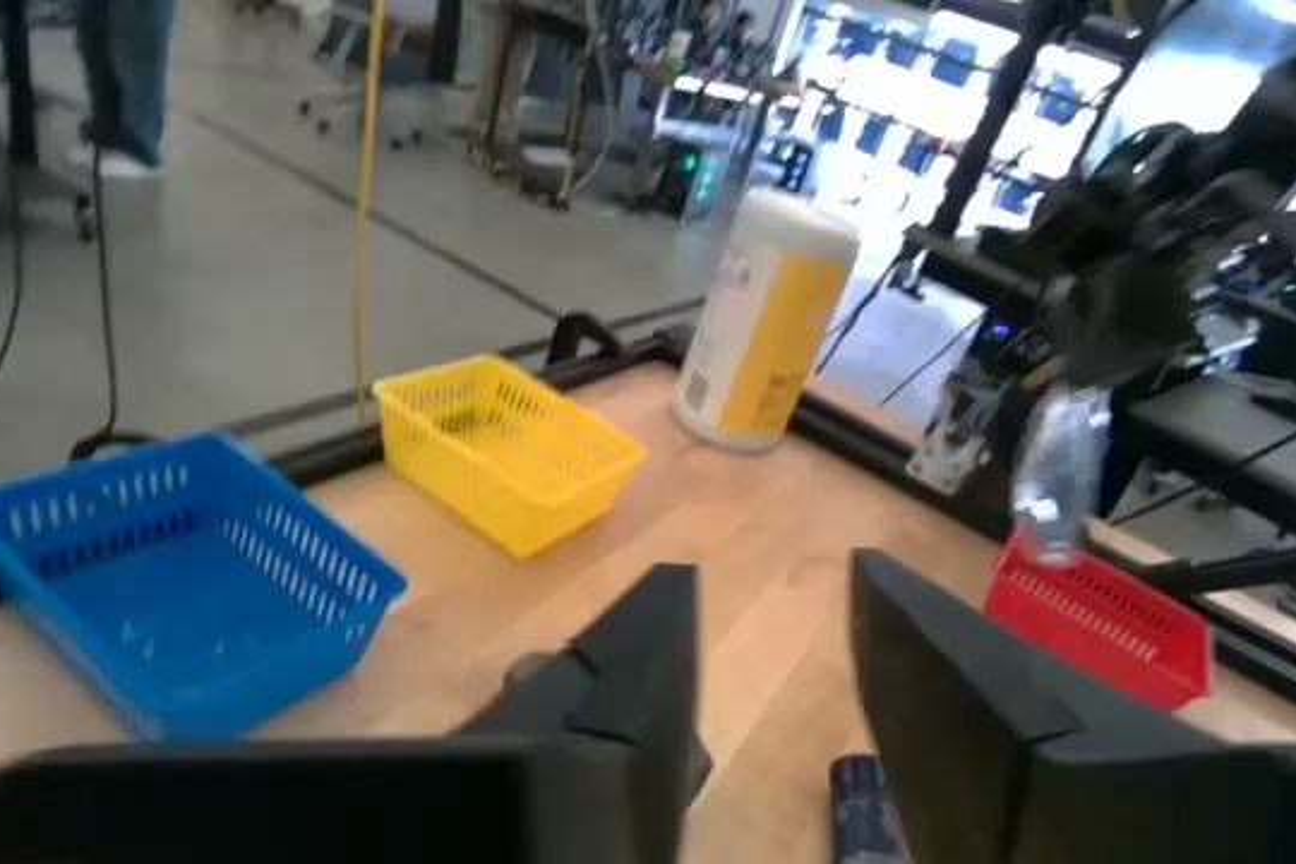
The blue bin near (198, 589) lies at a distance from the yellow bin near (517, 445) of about 0.238 m.
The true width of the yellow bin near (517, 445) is 0.161 m.
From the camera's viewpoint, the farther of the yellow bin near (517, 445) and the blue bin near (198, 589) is the yellow bin.
